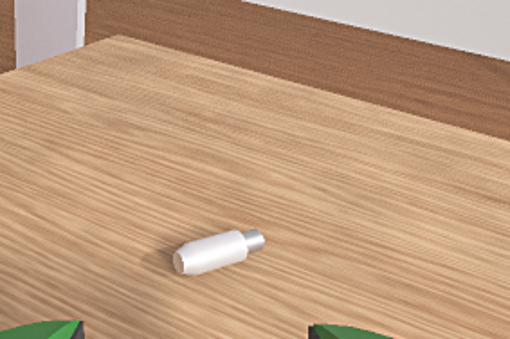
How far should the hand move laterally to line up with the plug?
Right: 1.0 centimetres.
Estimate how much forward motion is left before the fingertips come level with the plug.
About 8.9 centimetres.
